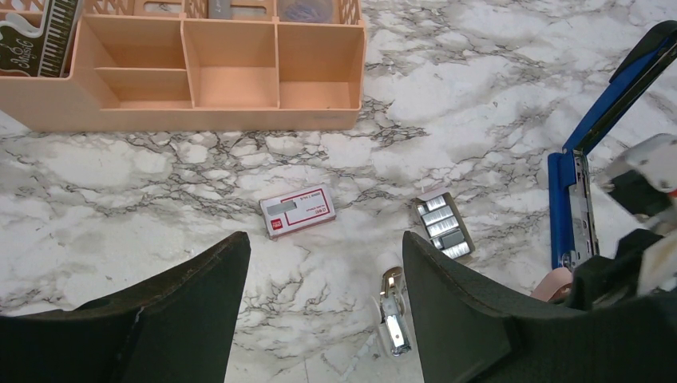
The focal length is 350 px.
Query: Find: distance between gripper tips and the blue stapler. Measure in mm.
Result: About 365 mm
